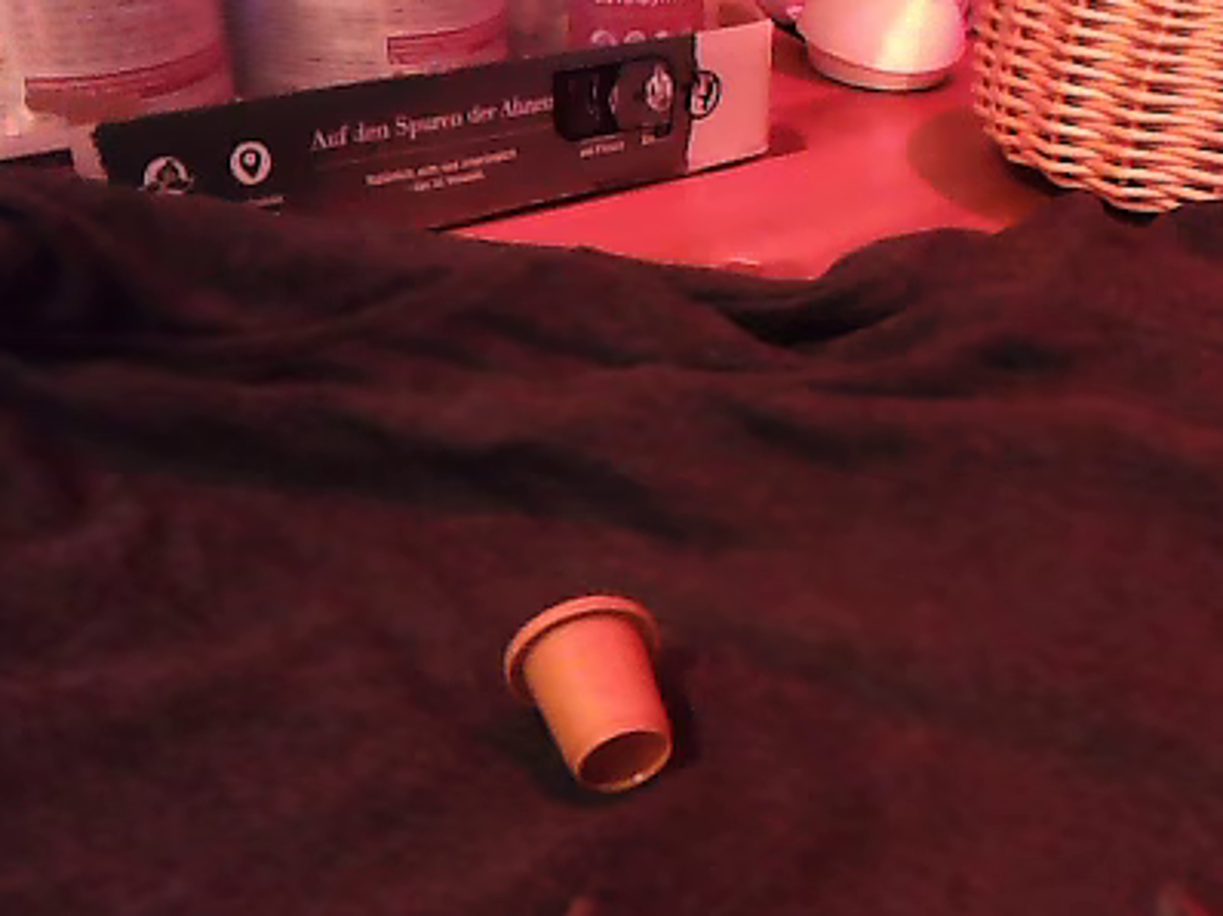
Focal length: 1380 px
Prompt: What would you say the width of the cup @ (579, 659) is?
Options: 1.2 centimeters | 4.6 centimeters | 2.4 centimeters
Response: 2.4 centimeters

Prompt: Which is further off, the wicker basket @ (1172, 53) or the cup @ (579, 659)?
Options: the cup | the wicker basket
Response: the wicker basket

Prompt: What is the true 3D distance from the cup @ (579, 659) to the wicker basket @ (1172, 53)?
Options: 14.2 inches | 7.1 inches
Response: 14.2 inches

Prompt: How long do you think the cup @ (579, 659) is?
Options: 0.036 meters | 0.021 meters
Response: 0.036 meters

